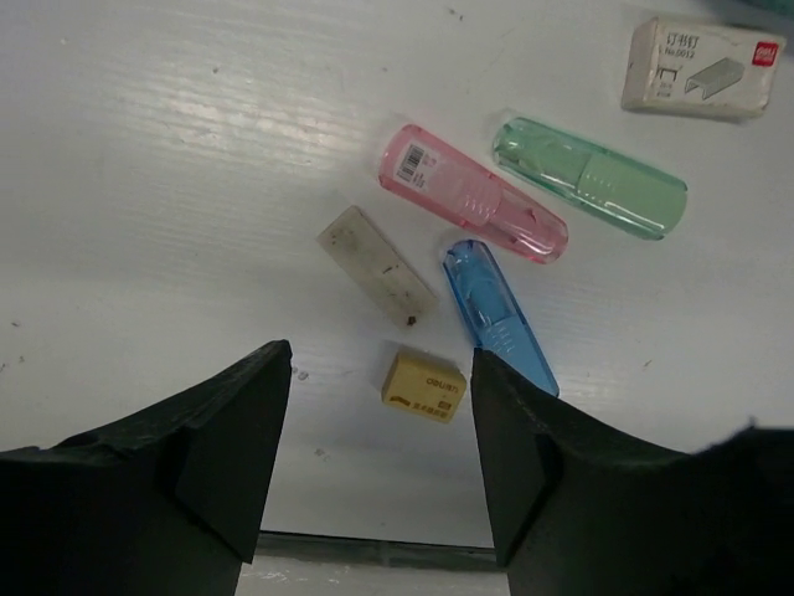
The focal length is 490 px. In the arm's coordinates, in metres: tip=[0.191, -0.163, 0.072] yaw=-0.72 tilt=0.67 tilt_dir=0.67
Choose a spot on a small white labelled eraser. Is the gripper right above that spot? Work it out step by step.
Small white labelled eraser: at (351, 239)
Spot straight below the gripper: (363, 308)
Error right in the picture ≈ -0.004 m
Error up in the picture ≈ 0.031 m
Picture right, in the arm's axes = (cos(yaw), sin(yaw)) = (cos(-0.72), sin(-0.72)) = (0.752, -0.659)
Picture up, in the arm's axes = (-sin(yaw), cos(yaw)) = (0.659, 0.752)
Move = error right × picture right + error up × picture up = -0.004 × (0.752, -0.659) + 0.031 × (0.659, 0.752) = (0.017, 0.026) m
New position = tip + move = (0.191, -0.163) + (0.017, 0.026) = (0.208, -0.137) m
Distance to move = √(0.017² + 0.026²) = 0.031 m
Lined up (within 0.02 m)? 0.031 ≥ 0.02, so no
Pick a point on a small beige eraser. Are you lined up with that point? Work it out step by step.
Small beige eraser: at (423, 385)
Spot straight below the gripper: (363, 308)
Error right in the picture ≈ 0.026 m
Error up in the picture ≈ -0.032 m
Picture right, in the arm's axes = (cos(yaw), sin(yaw)) = (cos(-0.72), sin(-0.72)) = (0.752, -0.659)
Picture up, in the arm's axes = (-sin(yaw), cos(yaw)) = (0.659, 0.752)
Move = error right × picture right + error up × picture up = 0.026 × (0.752, -0.659) + (-0.032) × (0.659, 0.752) = (-0.002, -0.041) m
New position = tip + move = (0.191, -0.163) + (-0.002, -0.041) = (0.189, -0.204) m
Distance to move = √((-0.002)² + (-0.041)²) = 0.041 m
Lined up (within 0.02 m)? 0.041 ≥ 0.02, so no
